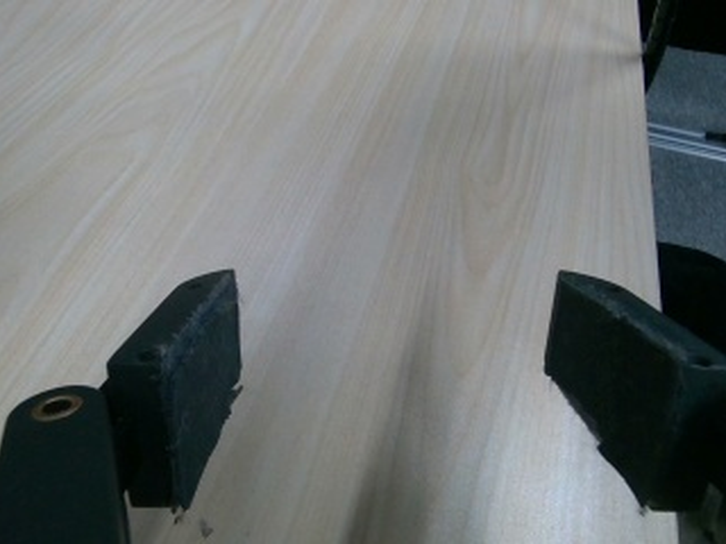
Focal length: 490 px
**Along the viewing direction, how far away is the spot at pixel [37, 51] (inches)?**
Its depth is about 10.7 inches.

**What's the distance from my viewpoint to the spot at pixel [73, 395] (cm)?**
Somewhere near 7.0 centimetres.

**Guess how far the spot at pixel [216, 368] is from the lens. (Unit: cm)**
Somewhere near 8.9 centimetres.

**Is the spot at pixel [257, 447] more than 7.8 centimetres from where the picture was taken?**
Yes

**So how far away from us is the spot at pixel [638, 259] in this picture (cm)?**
20.0 centimetres from the camera.

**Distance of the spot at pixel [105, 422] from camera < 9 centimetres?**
Yes

